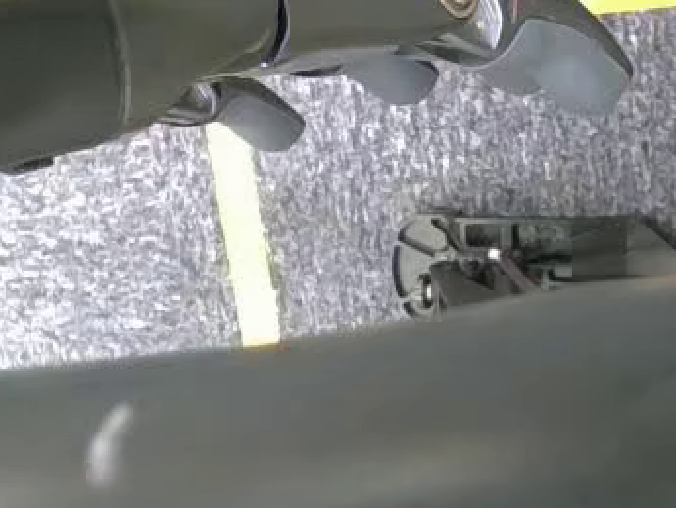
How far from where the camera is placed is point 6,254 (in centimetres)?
101.0

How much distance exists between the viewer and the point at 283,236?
81.7cm

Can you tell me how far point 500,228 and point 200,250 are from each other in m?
0.326

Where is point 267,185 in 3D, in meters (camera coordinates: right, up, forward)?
(-0.065, 0.064, 0.811)

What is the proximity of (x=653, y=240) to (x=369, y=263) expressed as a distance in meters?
0.257

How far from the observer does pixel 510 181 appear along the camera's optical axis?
69.4cm

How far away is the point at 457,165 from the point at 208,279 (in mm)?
299

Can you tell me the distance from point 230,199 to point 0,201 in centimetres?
32.0

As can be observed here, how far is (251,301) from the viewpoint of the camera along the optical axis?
0.852m

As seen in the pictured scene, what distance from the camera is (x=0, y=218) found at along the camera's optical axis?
1.000 metres

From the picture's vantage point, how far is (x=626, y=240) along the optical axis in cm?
64.5

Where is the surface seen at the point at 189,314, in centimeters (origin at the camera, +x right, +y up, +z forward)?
(-15.4, -6.5, 89.8)

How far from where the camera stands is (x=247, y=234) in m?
0.836

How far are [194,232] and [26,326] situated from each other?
0.295m

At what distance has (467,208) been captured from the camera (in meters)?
0.717

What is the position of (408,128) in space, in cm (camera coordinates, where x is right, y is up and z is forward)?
(6.2, 10.6, 72.8)

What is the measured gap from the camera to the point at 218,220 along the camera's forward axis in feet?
2.782
